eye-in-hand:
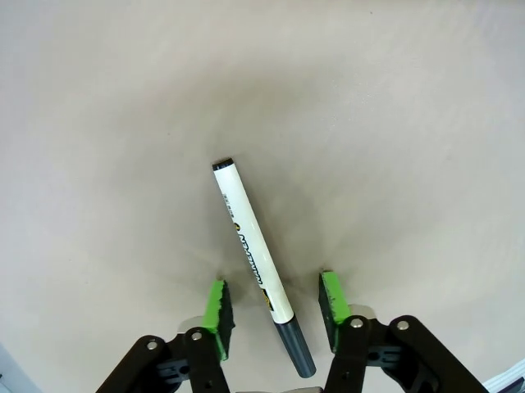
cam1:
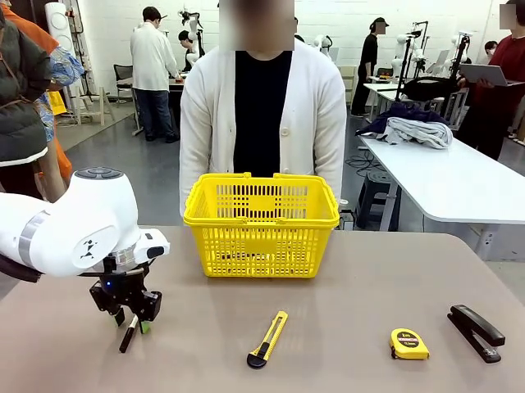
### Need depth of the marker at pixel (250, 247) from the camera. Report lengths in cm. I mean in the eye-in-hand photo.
roughly 14 cm

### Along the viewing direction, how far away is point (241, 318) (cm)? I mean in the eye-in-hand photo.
roughly 16 cm

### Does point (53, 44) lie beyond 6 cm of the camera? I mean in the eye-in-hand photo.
yep

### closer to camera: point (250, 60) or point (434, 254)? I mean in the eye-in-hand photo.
point (250, 60)

